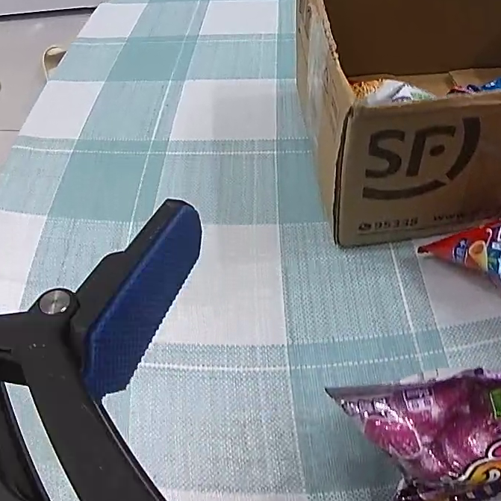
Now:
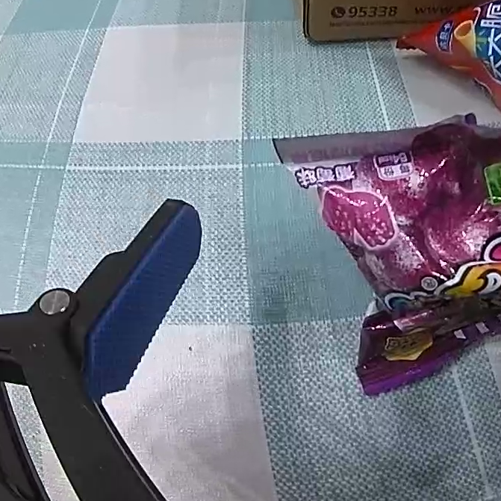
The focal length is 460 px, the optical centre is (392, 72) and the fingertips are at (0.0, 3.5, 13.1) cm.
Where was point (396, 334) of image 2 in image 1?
out of view
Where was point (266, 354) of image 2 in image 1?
out of view
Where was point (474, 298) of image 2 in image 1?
[479, 483]
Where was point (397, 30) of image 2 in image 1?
[418, 234]
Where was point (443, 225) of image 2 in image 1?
[456, 436]
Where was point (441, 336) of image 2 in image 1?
[456, 496]
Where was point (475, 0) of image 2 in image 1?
[488, 208]
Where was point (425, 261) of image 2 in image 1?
[443, 466]
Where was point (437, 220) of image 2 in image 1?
[452, 433]
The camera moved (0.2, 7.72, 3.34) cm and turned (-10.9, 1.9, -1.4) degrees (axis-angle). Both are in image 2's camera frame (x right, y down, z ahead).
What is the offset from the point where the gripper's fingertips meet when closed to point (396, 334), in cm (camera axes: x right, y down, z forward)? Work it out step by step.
Match in image 1: out of view, so can't triangulate
Depth by eye ~ 14.9 cm
Right of the camera ~ 0.1 cm
Down from the camera ~ 9.6 cm
Offset = (right, down, depth) - fingertips = (0.1, 9.6, 14.9) - (0.0, 3.5, 13.1) = (0.1, 6.1, 1.8) cm
Would closing now pinch that exact spot? no
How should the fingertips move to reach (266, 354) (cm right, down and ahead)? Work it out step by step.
Match in image 1: out of view, so can't triangulate
Depth by eye ~ 14.6 cm
Right of the camera ~ -4.8 cm
Down from the camera ~ 10.7 cm
Offset = (right, down, depth) - fingertips = (-4.8, 10.7, 14.6) - (0.0, 3.5, 13.1) = (-4.8, 7.2, 1.5) cm
Would closing now pinch that exact spot? no
